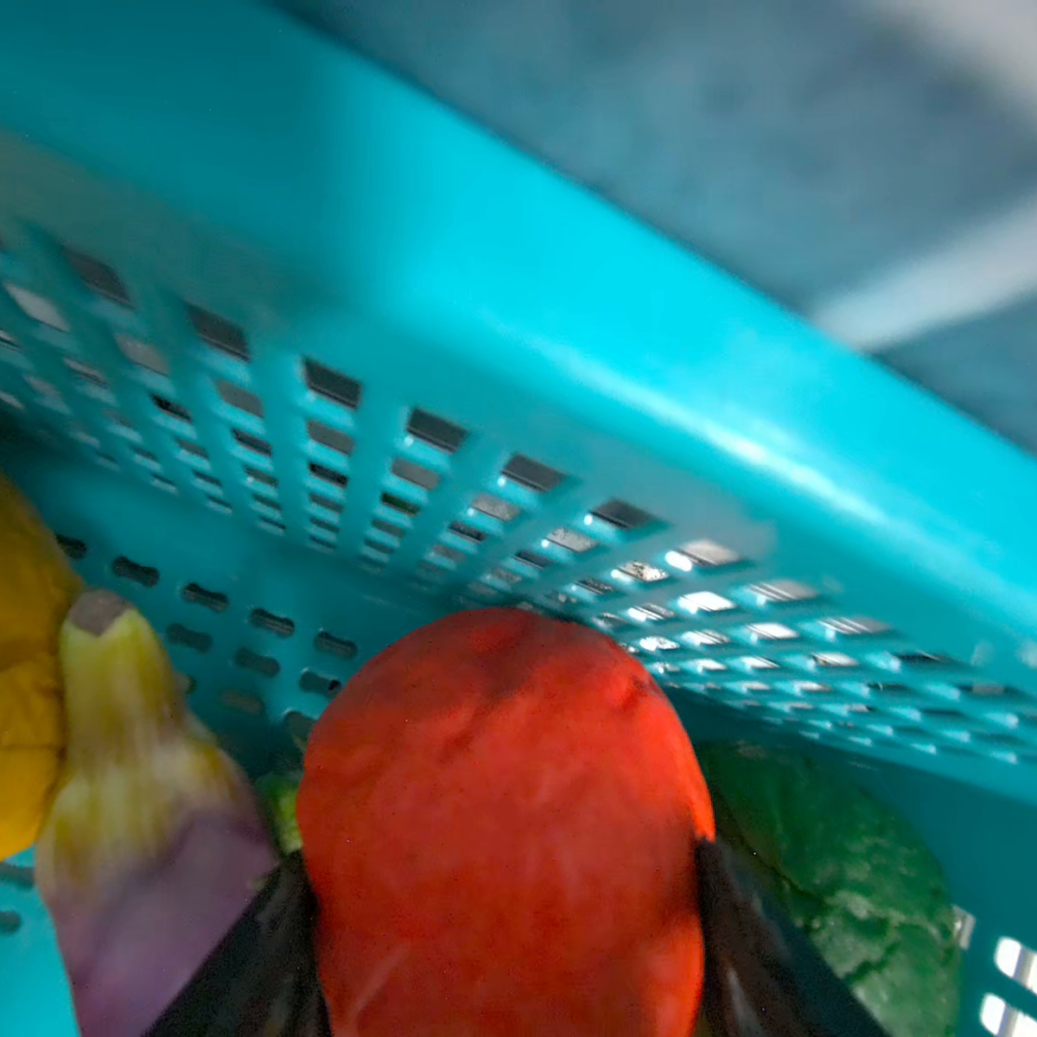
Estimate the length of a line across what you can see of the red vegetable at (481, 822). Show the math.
Physical size ≈ 6.0 cm
Edges: (298, 822), (714, 822)
Apparent size = 714 - 298 = 416 px
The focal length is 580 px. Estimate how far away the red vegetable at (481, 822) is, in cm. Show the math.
Depth = focal length × physical size / apparent size = 580 × 6.0 / 416 = 8.4 cm
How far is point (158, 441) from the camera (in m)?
0.084
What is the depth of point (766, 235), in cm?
4.5
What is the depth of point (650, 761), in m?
0.083
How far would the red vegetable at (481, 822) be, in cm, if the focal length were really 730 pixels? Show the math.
Depth = focal length × physical size / apparent size = 730 × 6.0 / 416 = 10.5 cm
